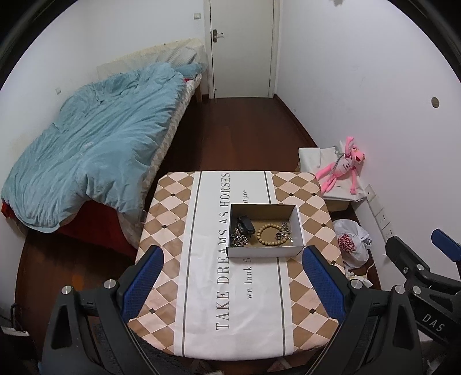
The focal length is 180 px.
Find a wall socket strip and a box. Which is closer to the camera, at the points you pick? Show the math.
Wall socket strip: pixel (383, 219), depth: about 65.8 cm
Box: pixel (260, 214), depth: about 47.2 cm
Compare the depths: 47.2 < 65.8
Answer: box
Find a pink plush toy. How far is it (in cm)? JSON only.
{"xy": [354, 156], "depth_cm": 77.7}
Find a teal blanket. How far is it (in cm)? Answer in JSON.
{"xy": [96, 153], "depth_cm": 44.8}
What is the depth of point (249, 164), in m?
1.32
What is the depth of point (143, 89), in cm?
105.2
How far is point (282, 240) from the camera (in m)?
0.44
